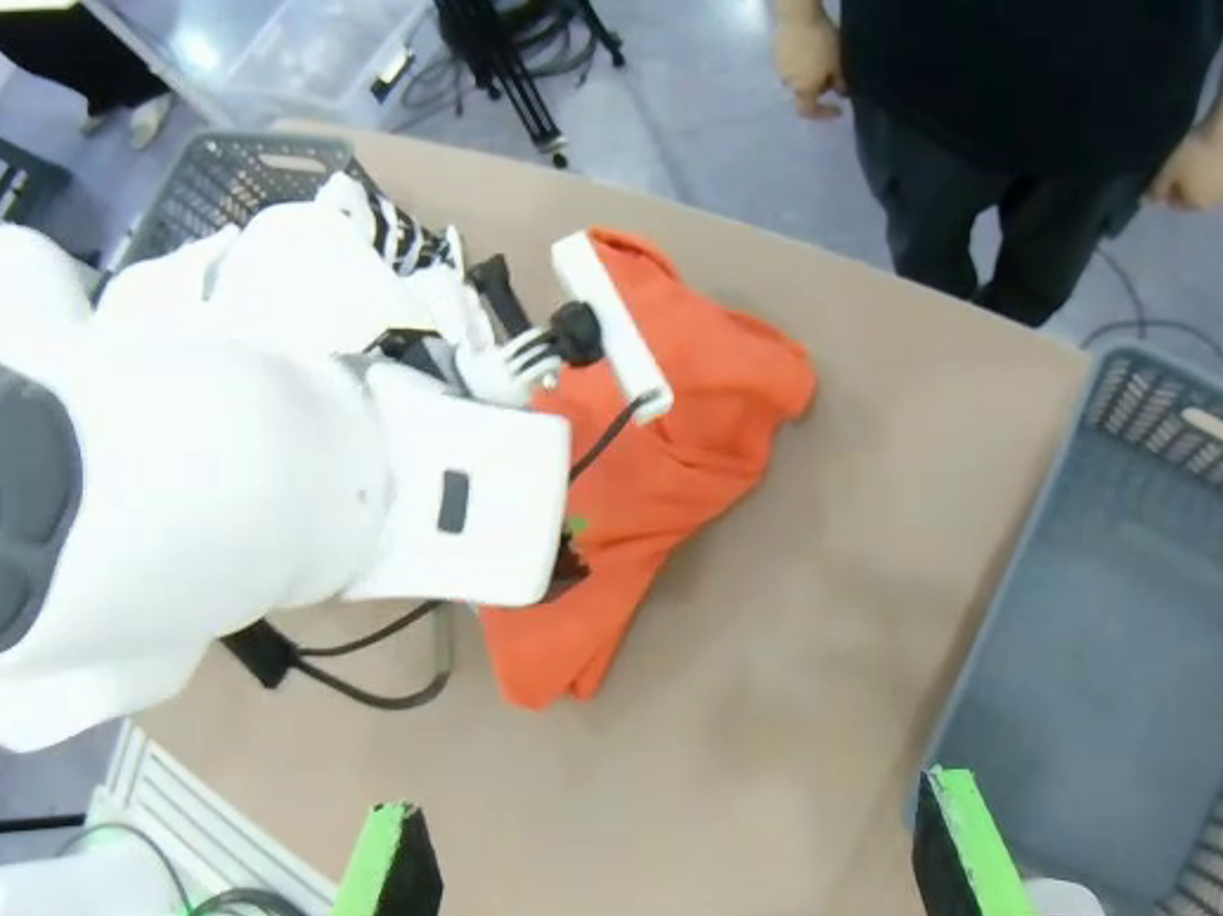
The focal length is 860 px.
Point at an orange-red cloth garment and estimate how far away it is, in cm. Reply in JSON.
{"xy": [673, 472], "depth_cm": 52.4}
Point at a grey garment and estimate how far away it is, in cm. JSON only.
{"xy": [930, 188], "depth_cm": 80.7}
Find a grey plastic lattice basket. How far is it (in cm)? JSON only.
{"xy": [225, 176], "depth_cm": 64.1}
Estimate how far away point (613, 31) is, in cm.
168.4
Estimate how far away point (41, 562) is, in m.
0.143
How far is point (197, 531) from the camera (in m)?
0.181
